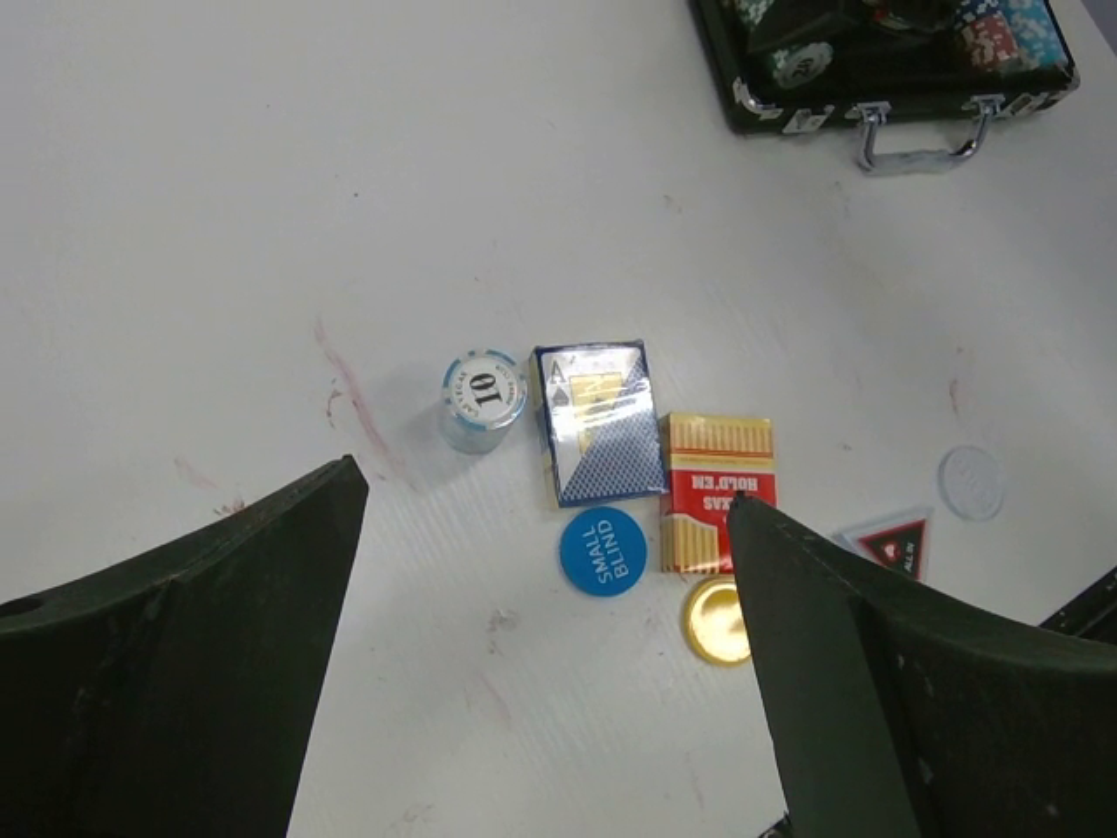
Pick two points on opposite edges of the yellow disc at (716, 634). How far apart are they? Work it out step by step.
Physical span ≈ 4.7 cm
Edge pixels: (704, 582), (723, 663)
Apparent span = √((723 - 704)² + (663 - 582)²) = 83 px
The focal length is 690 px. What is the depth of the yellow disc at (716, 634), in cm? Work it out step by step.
Distance from the camera = focal length × physical span / apparent span = 690 × 4.7 / 83 = 39.1 cm
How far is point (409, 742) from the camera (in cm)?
34.2
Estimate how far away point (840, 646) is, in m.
0.094
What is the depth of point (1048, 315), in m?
0.507
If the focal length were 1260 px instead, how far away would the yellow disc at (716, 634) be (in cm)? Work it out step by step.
Distance from the camera = focal length × physical span / apparent span = 1260 × 4.7 / 83 = 71.3 cm
